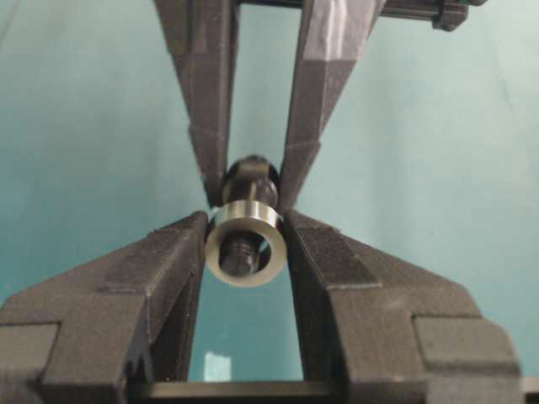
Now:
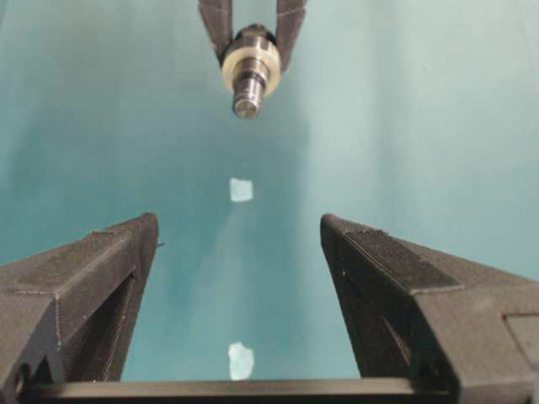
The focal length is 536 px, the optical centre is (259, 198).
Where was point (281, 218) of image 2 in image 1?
hidden
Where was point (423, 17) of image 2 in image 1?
[435, 149]
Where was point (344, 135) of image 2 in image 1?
hidden
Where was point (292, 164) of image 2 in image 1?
[278, 318]
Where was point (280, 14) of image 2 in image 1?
[288, 146]
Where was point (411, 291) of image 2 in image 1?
on the gripper
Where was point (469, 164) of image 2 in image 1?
hidden
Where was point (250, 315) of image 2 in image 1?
out of view
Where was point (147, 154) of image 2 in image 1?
hidden
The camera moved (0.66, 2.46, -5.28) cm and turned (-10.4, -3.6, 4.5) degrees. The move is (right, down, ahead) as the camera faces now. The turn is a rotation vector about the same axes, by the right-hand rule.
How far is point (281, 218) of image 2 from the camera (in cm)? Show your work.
In image 1: hidden, so can't triangulate
Depth ≈ 26.1 cm
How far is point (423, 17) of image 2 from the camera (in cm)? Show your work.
In image 1: (435, 149)
Lens distortion: small
Corrected for the turn = (435, 149) rotated by (10.4, 3.6, -4.5) degrees = (472, 30)
Parallax in x = 472 - 423 = 49 px
Pixels from centre = 472 - 259 = 213 px
Depth = (focal length × move right - pixels from centre × move ahead) / parallax = (536 × 0.66 - 213 × (-5.28)) / 49 = (353.76 - (-1124.64)) / 49 = 1478.4 / 49 = 30.2 cm
